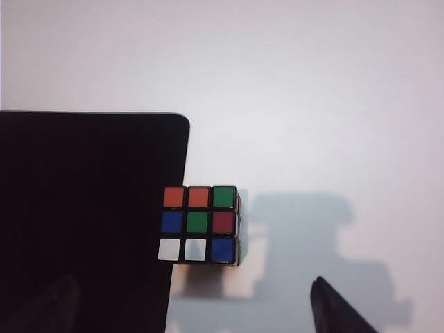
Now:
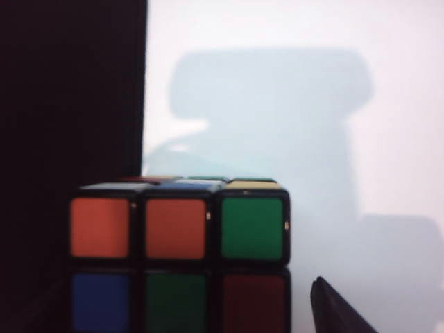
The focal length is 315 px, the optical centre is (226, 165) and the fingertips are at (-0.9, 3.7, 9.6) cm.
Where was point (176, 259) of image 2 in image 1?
[198, 207]
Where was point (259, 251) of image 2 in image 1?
[225, 204]
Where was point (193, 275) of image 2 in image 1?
[203, 212]
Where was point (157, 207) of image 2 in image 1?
[192, 190]
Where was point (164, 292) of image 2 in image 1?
[193, 218]
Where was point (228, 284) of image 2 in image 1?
[214, 215]
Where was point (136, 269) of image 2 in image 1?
[184, 211]
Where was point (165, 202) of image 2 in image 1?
[195, 188]
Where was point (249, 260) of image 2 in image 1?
[222, 207]
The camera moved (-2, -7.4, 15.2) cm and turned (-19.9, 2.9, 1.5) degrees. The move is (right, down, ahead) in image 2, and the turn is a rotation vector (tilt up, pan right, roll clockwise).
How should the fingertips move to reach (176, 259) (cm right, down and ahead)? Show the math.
Same point in image 1: (198, 207)
Lens distortion: small
Without the rotation = (198, 207) rotated by (19.9, -2.9, -1.5) degrees = (181, 97)
Parallax in y = 97 - 259 = -162 px
Pixels from centre = 97 - 165 = -68 px
Depth = (focal length * move down - pixels from centre * move ahead) / parallax = (315 * (-7.4) - (-68) * 15.2) / (-162) = (-2331 - (-1033.6)) / (-162) = -1297.4 / (-162) = 8.0 cm
Right of the camera = (x - centre x) * depth / focal length = (176 - 226) * 8.0 / 315 = -1.3 cm
Down from the camera = (y - centre y) * depth / focal length = (259 - 165) * 8.0 / 315 = 2.4 cm
From the fingertips = (right, down, depth) - fingertips = (-1.3, 2.4, 8.0) - (-0.9, 3.7, 9.6) = (-0.4, -1.3, -1.6) cm
Would the fingertips close on that exact spot? no
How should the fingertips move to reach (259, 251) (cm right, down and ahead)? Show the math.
Same point in image 1: (225, 204)
Lens distortion: small
Without the rotation = (225, 204) rotated by (19.9, -2.9, -1.5) degrees = (208, 93)
Parallax in y = 93 - 251 = -158 px
Pixels from centre = 93 - 165 = -72 px
Depth = (focal length * move down - pixels from centre * move ahead) / parallax = (315 * (-7.4) - (-72) * 15.2) / (-158) = (-2331 - (-1094.4)) / (-158) = -1236.6 / (-158) = 7.8 cm
Right of the camera = (x - centre x) * depth / focal length = (259 - 226) * 7.8 / 315 = 0.8 cm
Down from the camera = (y - centre y) * depth / focal length = (251 - 165) * 7.8 / 315 = 2.1 cm
From the fingertips = (right, down, depth) - fingertips = (0.8, 2.1, 7.8) - (-0.9, 3.7, 9.6) = (1.7, -1.6, -1.8) cm
Would the fingertips close on that exact spot? no
